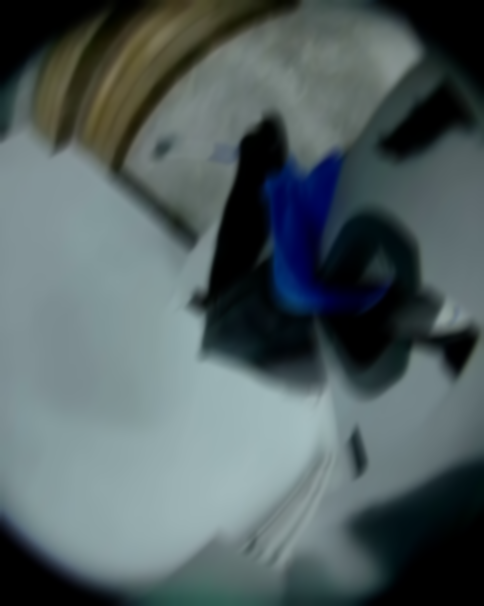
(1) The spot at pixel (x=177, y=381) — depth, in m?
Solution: approximately 0.560 m
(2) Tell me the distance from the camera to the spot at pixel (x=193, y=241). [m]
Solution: approximately 0.794 m
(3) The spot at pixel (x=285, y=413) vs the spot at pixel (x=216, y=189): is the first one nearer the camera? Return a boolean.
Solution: false
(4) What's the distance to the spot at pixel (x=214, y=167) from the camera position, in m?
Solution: approximately 0.496 m
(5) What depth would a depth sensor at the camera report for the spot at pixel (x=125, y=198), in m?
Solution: approximately 0.490 m
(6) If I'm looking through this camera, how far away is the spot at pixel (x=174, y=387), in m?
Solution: approximately 0.542 m
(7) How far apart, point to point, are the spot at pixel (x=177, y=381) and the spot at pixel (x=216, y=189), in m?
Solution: approximately 0.919 m
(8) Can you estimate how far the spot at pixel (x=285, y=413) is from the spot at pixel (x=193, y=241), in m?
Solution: approximately 1.892 m
